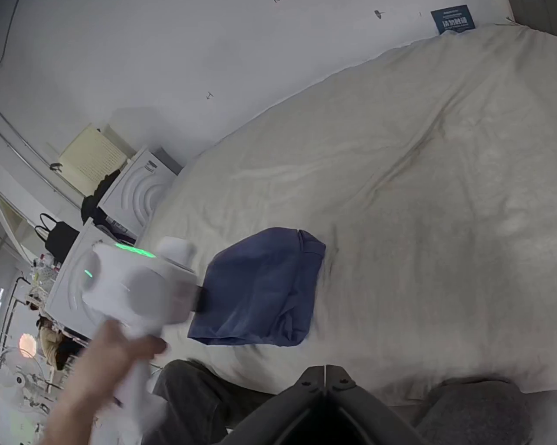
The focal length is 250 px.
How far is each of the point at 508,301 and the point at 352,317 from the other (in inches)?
6.92

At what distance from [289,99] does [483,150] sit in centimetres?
94.6

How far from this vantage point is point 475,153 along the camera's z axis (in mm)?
274

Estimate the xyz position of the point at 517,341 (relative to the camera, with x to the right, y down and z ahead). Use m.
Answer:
(0.212, 0.099, 0.128)

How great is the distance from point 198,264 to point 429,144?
1.795ft

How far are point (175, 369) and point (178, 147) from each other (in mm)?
1677

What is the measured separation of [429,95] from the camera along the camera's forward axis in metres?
0.423

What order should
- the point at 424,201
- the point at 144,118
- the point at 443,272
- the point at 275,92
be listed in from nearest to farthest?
1. the point at 443,272
2. the point at 424,201
3. the point at 275,92
4. the point at 144,118

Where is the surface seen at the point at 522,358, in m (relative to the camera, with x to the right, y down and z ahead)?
(0.214, 0.114, 0.118)

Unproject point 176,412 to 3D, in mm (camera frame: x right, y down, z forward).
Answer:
(-188, 299, 308)

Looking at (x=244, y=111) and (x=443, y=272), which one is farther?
(x=244, y=111)

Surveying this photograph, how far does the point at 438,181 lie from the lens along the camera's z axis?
0.291 meters

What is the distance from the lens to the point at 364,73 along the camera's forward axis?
73.7cm

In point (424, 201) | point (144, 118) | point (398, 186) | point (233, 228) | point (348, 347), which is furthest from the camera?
point (144, 118)

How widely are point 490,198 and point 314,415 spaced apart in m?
0.308

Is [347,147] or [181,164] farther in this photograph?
[181,164]

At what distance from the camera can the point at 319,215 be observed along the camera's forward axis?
1.307 ft

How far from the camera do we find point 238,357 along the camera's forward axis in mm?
355

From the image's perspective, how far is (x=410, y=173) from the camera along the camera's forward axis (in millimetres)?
330

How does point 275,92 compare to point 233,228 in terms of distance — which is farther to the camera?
point 275,92

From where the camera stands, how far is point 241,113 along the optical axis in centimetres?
139.9

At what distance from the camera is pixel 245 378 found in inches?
13.72

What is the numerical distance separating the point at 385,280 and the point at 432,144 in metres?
0.246
